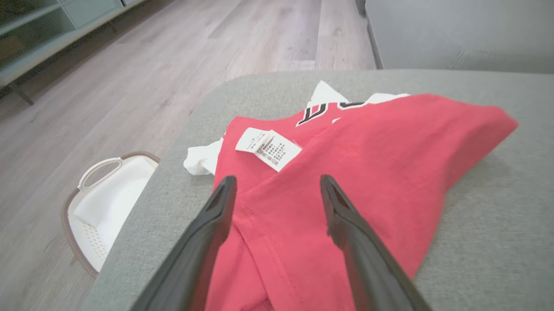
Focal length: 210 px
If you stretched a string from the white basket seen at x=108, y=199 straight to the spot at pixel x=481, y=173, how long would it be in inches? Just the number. 29.3
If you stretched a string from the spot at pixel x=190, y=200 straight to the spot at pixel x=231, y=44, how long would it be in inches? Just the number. 53.4
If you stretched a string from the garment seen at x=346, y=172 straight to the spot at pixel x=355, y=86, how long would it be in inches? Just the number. 7.6
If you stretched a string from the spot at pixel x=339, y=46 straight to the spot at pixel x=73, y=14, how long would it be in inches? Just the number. 63.4
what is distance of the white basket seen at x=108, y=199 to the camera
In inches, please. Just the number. 22.0
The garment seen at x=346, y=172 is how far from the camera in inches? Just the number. 6.1
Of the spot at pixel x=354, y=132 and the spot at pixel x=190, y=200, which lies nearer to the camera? spot at pixel x=354, y=132
